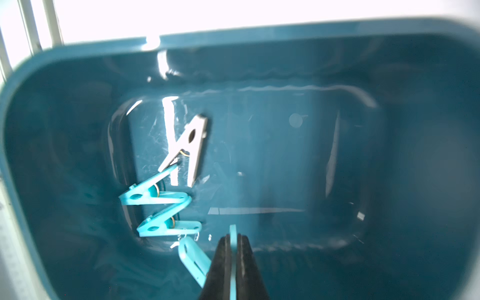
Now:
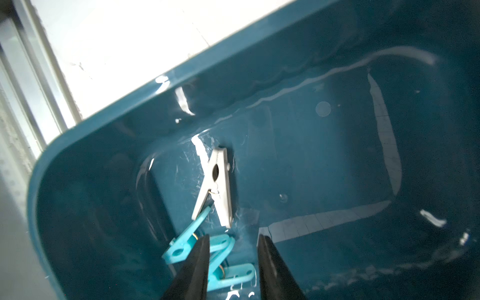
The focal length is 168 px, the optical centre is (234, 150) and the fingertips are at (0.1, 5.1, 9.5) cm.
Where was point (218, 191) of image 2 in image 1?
[189, 153]
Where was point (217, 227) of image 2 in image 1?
[178, 185]
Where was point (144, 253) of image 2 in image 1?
[99, 190]
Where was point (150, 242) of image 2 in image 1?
[109, 182]
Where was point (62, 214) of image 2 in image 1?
[26, 130]
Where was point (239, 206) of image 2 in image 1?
[203, 172]
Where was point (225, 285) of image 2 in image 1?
[171, 234]
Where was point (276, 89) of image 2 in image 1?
[264, 84]
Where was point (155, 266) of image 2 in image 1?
[109, 204]
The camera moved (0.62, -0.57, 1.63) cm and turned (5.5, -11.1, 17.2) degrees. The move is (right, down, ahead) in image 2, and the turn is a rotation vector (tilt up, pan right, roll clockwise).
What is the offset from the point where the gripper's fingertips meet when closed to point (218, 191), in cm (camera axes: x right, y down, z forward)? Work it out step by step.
Match in image 1: (189, 153)
Lens distortion: small, but non-square pixels can throw off triangulation
Estimated depth ~ 12.2 cm
Right of the camera ~ -1.2 cm
Down from the camera ~ 2.8 cm
Offset = (right, down, depth) - fingertips = (-1.2, 2.8, 12.2) - (0.1, 5.1, 9.5) = (-1.3, -2.3, 2.7) cm
Is that point where the fingertips would close? no
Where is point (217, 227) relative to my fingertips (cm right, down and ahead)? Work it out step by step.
Match in image 1: (178, 185)
Lens distortion: small, but non-square pixels can throw off triangulation
Estimated depth ~ 13.4 cm
Right of the camera ~ -1.4 cm
Down from the camera ~ 5.8 cm
Offset = (right, down, depth) - fingertips = (-1.4, 5.8, 13.4) - (0.1, 5.1, 9.5) = (-1.5, 0.7, 3.9) cm
Is that point where the fingertips would close? no
